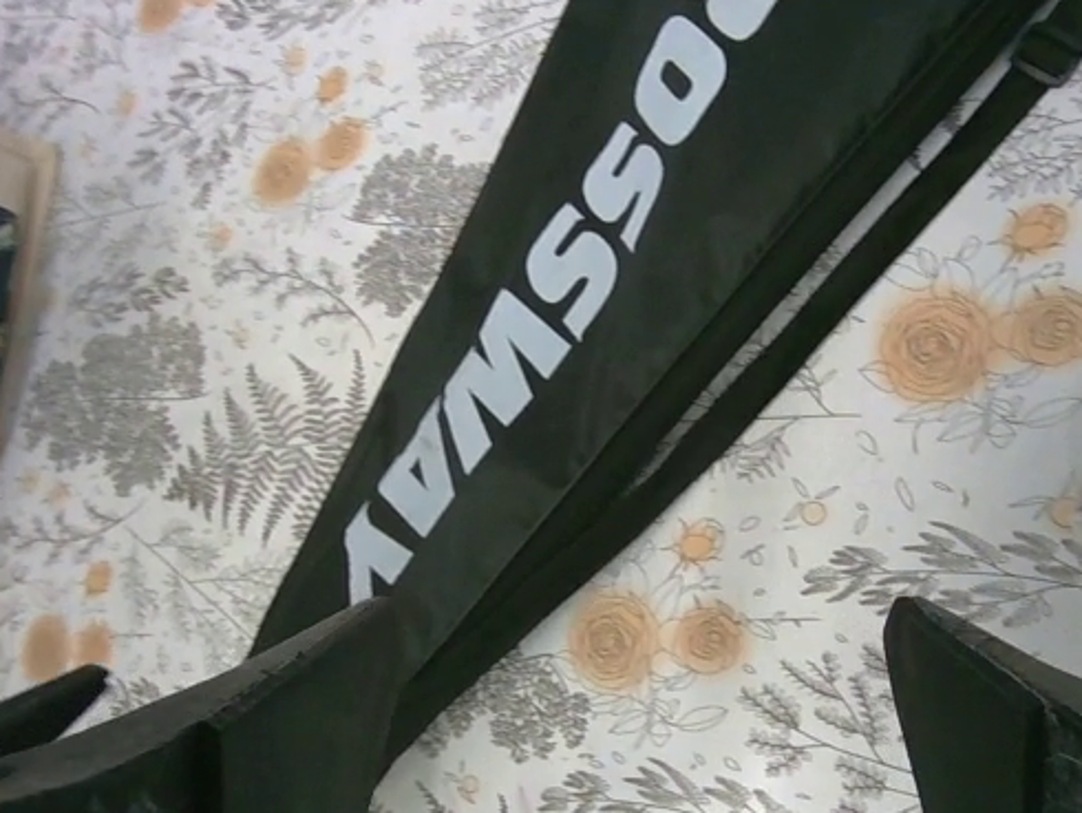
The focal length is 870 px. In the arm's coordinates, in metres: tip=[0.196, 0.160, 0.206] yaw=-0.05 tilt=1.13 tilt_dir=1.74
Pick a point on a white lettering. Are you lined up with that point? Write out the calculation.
White lettering: at (685, 51)
Going straight down, the gripper lands at: (861, 662)
Offset right in the picture ≈ -0.048 m
Offset up in the picture ≈ 0.247 m
Picture right, in the arm's axes = (cos(yaw), sin(yaw)) = (cos(-0.05), sin(-0.05)) = (0.999, -0.050)
Picture up, in the arm's axes = (-sin(yaw), cos(yaw)) = (0.050, 0.999)
Move = offset right × picture right + offset up × picture up = -0.048 × (0.999, -0.050) + 0.247 × (0.050, 0.999) = (-0.036, 0.249) m
New position = tip + move = (0.196, 0.160) + (-0.036, 0.249) = (0.160, 0.409) m
Length of the move = √((-0.036)² + 0.249²) = 0.252 m
Lined up (within 0.02 m)? 0.252 ≥ 0.02, so no
